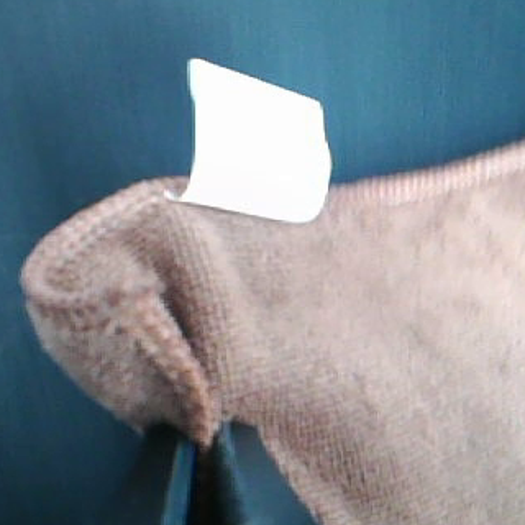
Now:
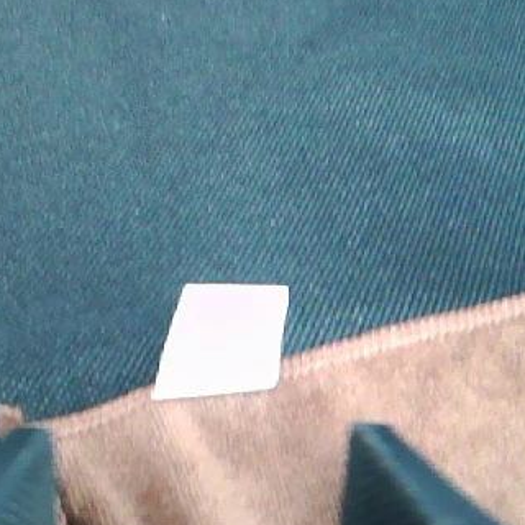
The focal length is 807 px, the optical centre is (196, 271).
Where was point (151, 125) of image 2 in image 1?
out of view
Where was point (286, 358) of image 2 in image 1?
moved
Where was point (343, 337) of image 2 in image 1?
moved
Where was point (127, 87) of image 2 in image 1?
out of view
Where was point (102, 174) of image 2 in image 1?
out of view
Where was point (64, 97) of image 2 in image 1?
out of view
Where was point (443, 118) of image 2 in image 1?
out of view
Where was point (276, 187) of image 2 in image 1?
out of view
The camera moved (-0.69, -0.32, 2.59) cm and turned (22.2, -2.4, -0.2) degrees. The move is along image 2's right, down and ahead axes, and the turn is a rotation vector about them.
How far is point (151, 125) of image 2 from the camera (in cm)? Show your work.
Same point in image 1: out of view, so can't triangulate
Depth ~ 25.1 cm
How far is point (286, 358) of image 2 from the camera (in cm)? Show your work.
Same point in image 1: it moved, so can't triangulate
Depth ~ 20.4 cm
